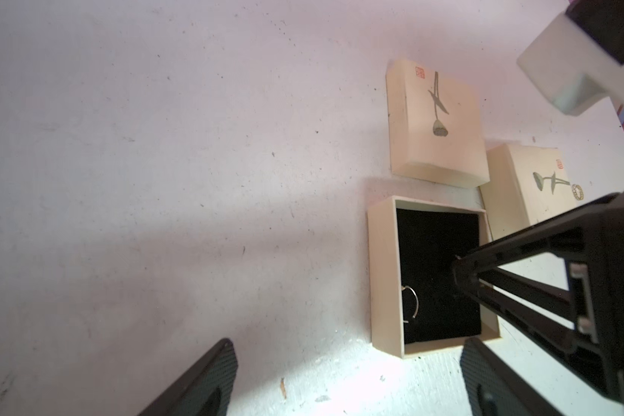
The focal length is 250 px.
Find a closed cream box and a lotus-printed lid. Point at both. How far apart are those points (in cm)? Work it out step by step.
Closed cream box: pixel (533, 185), depth ~ 21.9 cm
Lotus-printed lid: pixel (434, 124), depth ~ 20.2 cm
Gap across the image ~ 10.1 cm
Depth gap = 21.9 - 20.2 = 1.7 cm
Distance = sqrt(gap across the image**2 + depth gap**2) = sqrt(10.1**2 + 1.7**2) = 10.2 cm
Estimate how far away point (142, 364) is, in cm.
11.3
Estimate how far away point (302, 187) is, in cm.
16.3
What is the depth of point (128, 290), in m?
0.116
